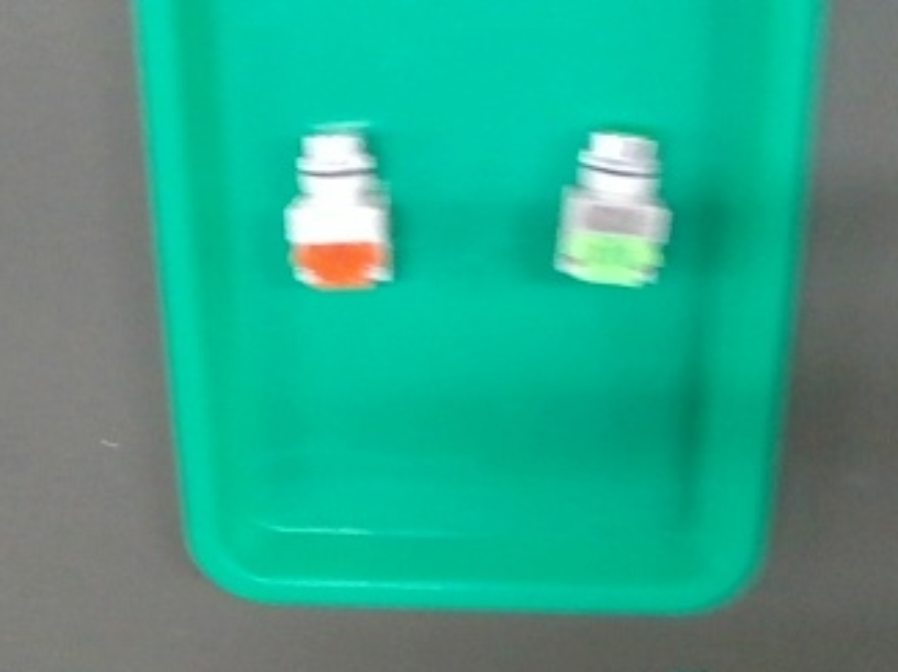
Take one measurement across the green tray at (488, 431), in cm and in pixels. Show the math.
Physical span ≈ 26.5 cm
Edges: (155, 221), (800, 221)
Apparent span = 800 − 155 = 645 px
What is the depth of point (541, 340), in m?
0.484
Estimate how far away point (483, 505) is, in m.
0.514
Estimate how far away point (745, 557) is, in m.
0.486
